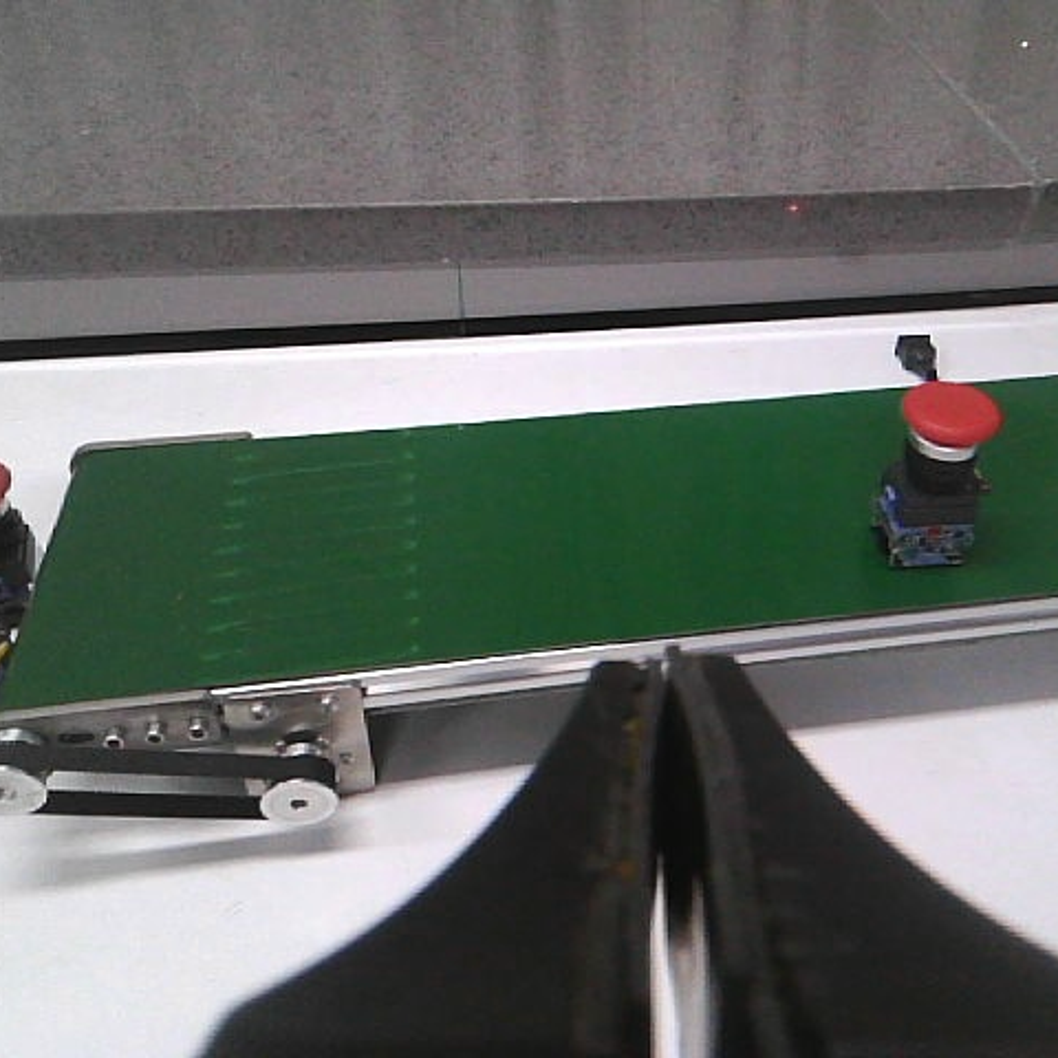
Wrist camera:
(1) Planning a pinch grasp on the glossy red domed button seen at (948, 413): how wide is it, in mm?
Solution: I'd estimate 39 millimetres.
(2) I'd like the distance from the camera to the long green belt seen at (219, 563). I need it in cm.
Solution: That's 44.5 centimetres.
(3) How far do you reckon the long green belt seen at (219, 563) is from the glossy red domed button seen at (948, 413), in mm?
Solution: The distance is about 302 millimetres.
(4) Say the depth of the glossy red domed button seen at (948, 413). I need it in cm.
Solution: 43.3 centimetres.
